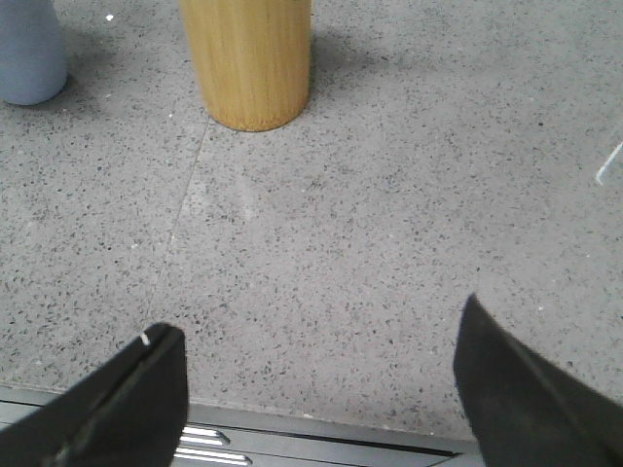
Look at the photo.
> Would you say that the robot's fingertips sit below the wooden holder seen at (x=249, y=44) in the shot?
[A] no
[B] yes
B
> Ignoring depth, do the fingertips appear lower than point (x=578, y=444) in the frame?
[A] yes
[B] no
B
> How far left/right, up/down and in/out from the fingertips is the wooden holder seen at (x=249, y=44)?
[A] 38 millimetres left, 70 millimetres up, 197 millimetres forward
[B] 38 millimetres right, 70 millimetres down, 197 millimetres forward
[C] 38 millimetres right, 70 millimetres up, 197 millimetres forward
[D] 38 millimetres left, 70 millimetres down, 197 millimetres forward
A
